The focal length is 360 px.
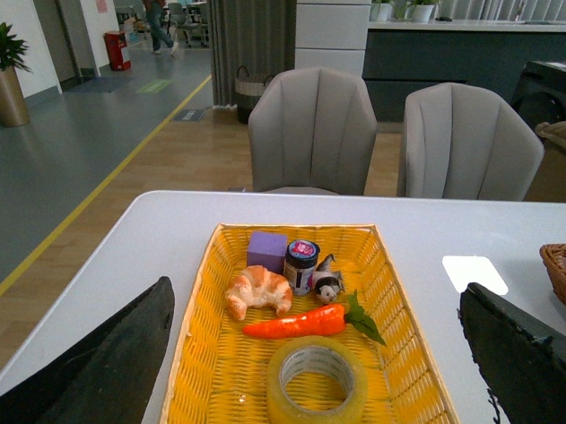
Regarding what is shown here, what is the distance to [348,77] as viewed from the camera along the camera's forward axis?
119.7cm

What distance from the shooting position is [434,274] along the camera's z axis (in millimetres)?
612

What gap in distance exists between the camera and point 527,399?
0.076 metres

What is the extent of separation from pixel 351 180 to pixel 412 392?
942 mm

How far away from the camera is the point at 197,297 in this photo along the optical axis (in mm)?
466

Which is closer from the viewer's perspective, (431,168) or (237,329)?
(237,329)

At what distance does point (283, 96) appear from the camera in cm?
124.8

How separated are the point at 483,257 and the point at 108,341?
2.344ft

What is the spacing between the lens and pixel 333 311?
0.474m

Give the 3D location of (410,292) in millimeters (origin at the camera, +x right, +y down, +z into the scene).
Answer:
(204, 130, 571)

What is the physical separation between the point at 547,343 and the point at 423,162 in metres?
1.095

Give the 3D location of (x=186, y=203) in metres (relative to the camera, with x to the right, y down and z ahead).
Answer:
(-0.222, -0.020, 0.818)

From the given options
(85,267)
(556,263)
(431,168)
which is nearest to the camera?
(556,263)

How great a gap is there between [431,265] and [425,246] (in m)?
0.063

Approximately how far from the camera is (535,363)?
0.242 ft

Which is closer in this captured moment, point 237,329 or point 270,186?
point 237,329

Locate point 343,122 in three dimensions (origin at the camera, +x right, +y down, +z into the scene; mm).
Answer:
(209, -308, 1234)

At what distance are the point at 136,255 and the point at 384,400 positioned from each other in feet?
1.565

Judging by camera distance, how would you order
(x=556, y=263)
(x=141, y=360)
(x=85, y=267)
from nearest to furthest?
(x=141, y=360) → (x=556, y=263) → (x=85, y=267)

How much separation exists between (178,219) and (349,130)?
2.320 feet

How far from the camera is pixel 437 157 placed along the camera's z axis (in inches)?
44.19

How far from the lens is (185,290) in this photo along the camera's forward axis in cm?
56.9

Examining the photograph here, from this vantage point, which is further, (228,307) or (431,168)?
(431,168)
